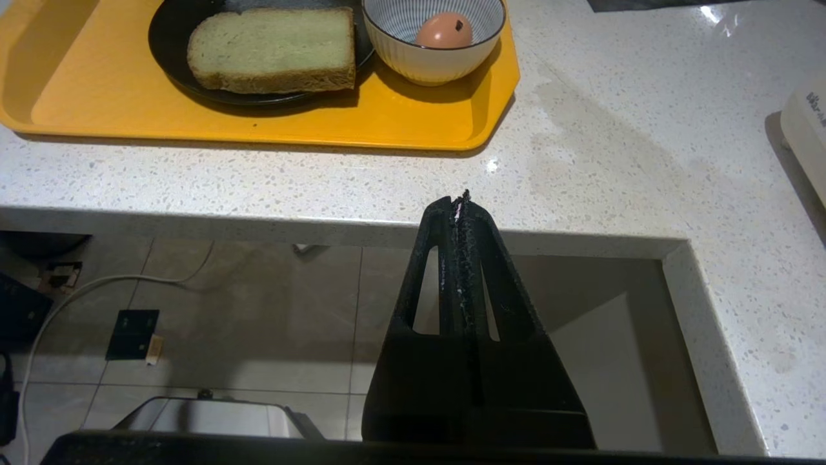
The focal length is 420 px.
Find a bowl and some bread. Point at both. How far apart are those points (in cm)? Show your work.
Bowl: pixel (431, 66), depth ≈ 32.8 cm
Bread: pixel (268, 50), depth ≈ 33.8 cm
Gap in the image plane ≈ 13.3 cm
Depth gap = 33.8 - 32.8 = 1.0 cm
Distance = √(gap in the image plane² + depth gap²) = √(13.3² + 1.0²) = 13.3 cm
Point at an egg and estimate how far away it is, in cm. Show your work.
Location: (446, 33)
Edges: (420, 30), (472, 30)
Size in the image = 472 - 420 = 52 px
True size ≈ 4.3 cm
Depth = focal length × true size / size in the image = 420 × 4.3 / 52 = 34.7 cm
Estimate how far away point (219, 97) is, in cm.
32.9
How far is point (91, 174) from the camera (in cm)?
30.7
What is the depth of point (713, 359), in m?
0.289
